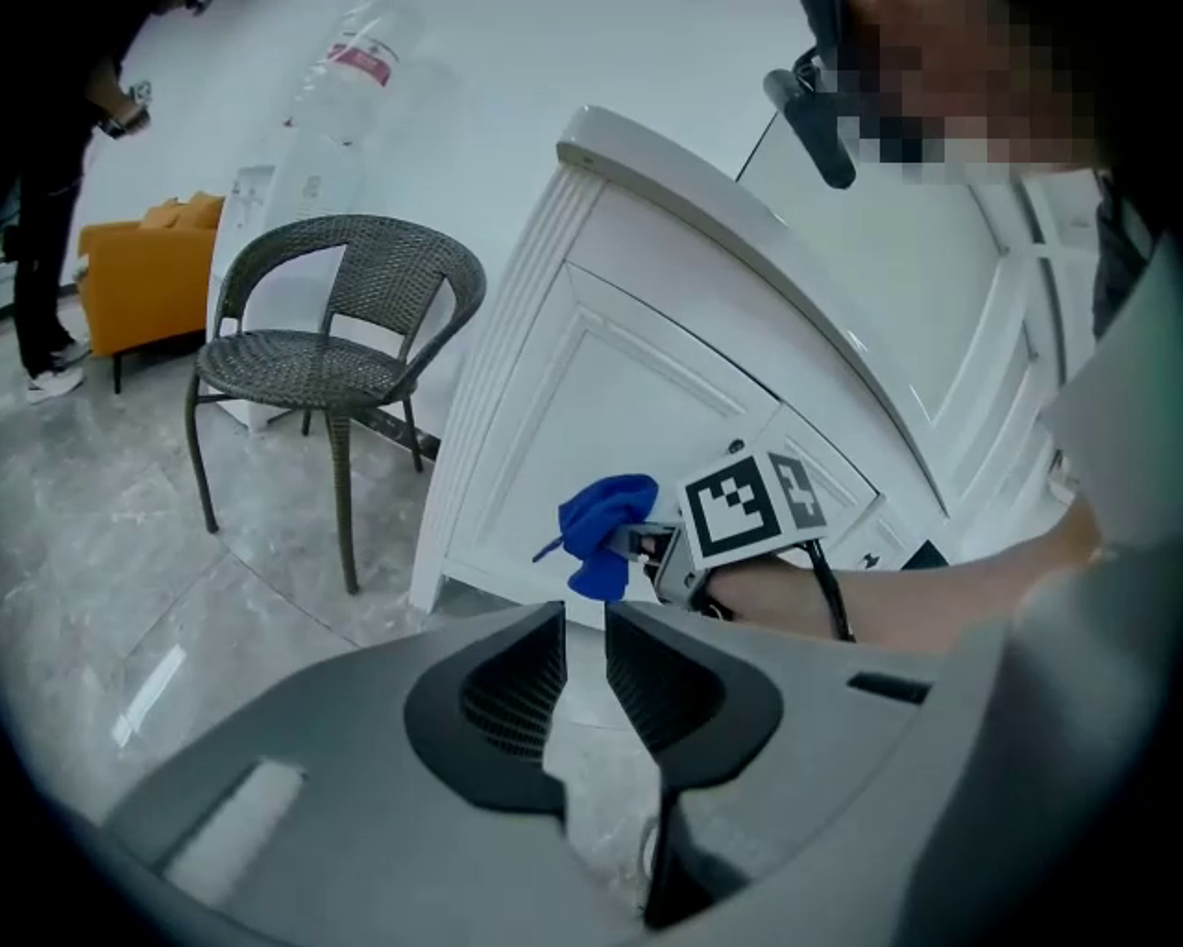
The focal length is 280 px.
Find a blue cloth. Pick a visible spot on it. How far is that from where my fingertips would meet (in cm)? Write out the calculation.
Where the fingertips would meet: at (610, 594), depth ≈ 11.0 cm
Blue cloth: at (605, 504), depth ≈ 27.0 cm
Ahead = object depth - fingertip depth = 27.0 - 11.0 = 16.0 cm
Right of the fingertips ≈ 0.6 cm
Down from the fingertips ≈ -1.6 cm
Distance = sqrt(ahead^2 + right^2 + down^2) = sqrt(16.0^2 + 0.6^2 + (-1.6)^2) = 16.1 cm
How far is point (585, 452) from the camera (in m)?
0.340
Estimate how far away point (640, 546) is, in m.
0.237
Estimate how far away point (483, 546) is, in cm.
41.8
